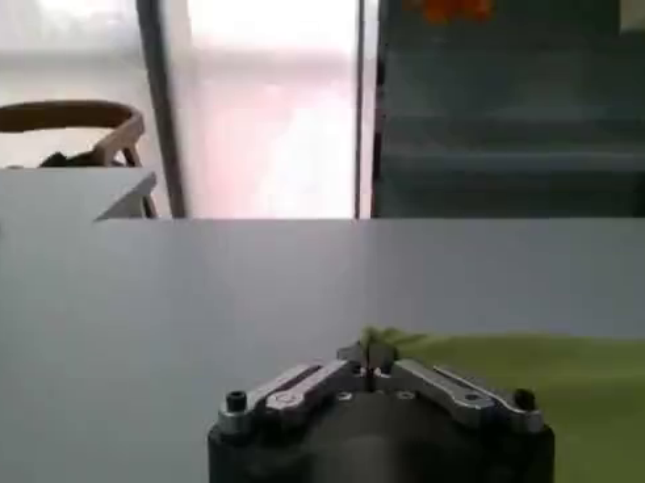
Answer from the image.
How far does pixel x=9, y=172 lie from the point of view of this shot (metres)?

0.665 metres.

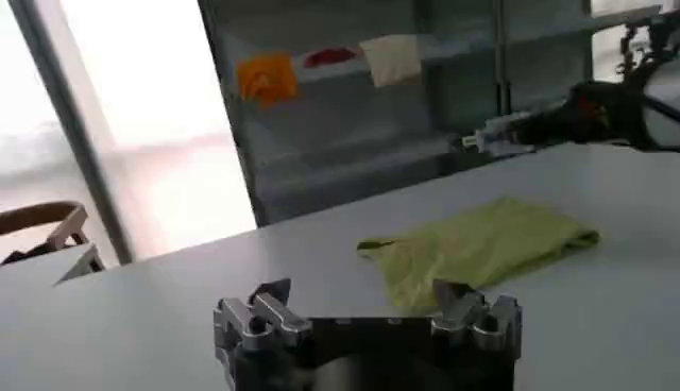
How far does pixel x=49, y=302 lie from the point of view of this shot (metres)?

0.560 metres.

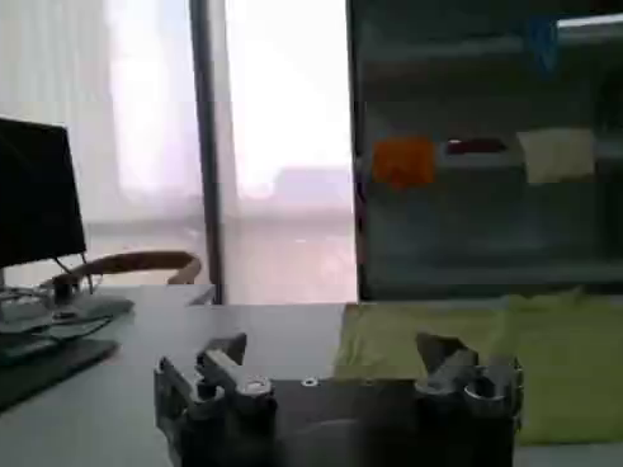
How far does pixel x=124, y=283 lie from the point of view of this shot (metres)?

1.992 metres.

